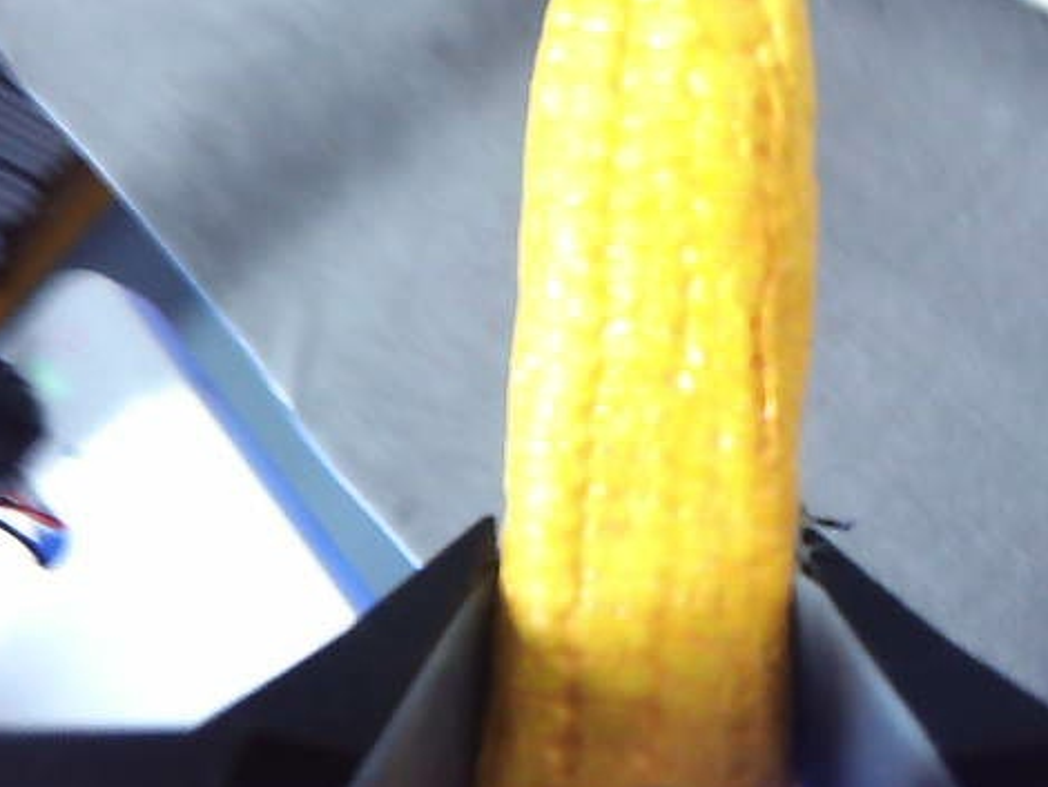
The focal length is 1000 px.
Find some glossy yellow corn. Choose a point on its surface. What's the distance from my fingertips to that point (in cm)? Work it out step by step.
Where the fingertips would meet: at (641, 543), depth ≈ 13.4 cm
Glossy yellow corn: at (672, 197), depth ≈ 10.3 cm
Ahead = object depth - fingertip depth = 10.3 - 13.4 = -3.1 cm
Right of the fingertips ≈ 0.3 cm
Down from the fingertips ≈ -4.2 cm
Distance = √(ahead² + right² + down²) = √((-3.1)² + 0.3² + (-4.2)²) = 5.2 cm
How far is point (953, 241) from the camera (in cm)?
31.9
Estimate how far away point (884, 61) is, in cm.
34.8
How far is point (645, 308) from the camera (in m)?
0.102
